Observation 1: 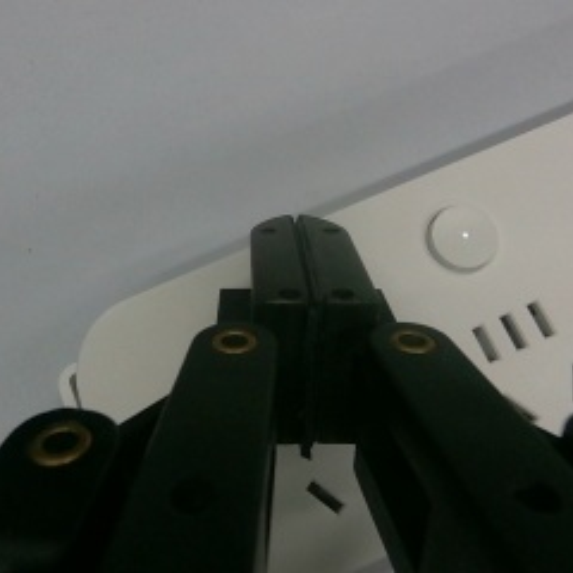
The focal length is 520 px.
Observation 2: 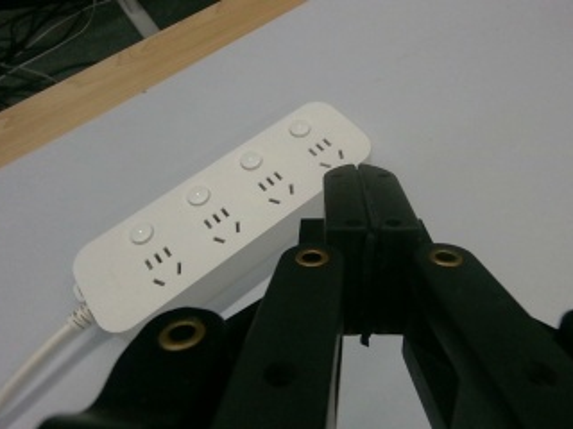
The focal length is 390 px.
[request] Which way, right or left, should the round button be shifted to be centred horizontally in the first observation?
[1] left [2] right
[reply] [1] left
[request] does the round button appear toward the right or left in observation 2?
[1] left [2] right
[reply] [1] left
